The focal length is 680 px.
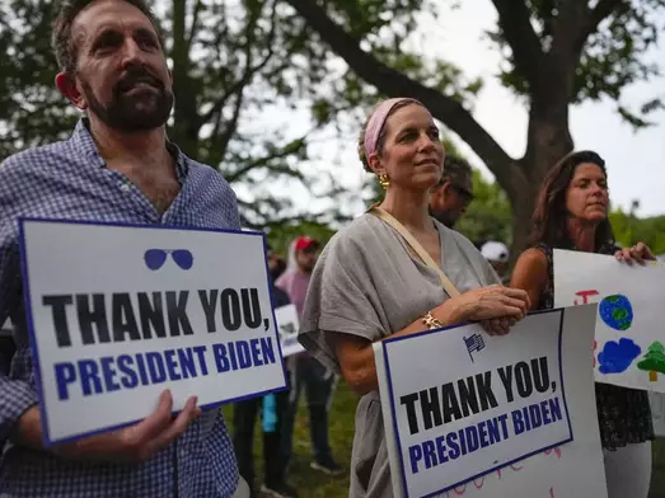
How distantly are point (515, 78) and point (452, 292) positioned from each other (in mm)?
6005

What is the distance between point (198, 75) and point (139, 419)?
958 centimetres

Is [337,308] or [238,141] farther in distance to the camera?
[238,141]

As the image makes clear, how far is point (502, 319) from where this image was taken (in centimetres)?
186

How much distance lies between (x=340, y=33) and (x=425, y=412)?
6.28 m

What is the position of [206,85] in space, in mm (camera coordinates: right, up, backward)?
(-1892, 2456, -10224)

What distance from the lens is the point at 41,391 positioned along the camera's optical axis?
1.11 m

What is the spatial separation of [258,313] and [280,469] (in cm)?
414

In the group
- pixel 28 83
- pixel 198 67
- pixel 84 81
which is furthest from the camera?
pixel 198 67

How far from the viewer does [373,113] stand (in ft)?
7.25

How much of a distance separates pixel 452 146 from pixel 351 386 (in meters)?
28.4

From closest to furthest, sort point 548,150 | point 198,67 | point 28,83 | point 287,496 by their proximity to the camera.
point 287,496, point 548,150, point 28,83, point 198,67

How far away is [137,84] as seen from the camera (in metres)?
1.44

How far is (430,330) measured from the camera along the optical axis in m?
1.72

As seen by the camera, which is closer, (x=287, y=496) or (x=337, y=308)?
(x=337, y=308)

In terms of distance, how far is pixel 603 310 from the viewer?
2585mm

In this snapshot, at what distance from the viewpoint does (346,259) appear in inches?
74.2

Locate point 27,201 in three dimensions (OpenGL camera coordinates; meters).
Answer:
(-0.58, 0.09, -1.30)

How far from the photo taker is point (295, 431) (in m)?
7.96

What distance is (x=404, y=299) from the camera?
188cm

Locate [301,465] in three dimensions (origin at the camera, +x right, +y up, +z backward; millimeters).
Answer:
(-279, -1981, -6227)

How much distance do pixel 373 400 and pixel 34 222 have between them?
1.13 meters
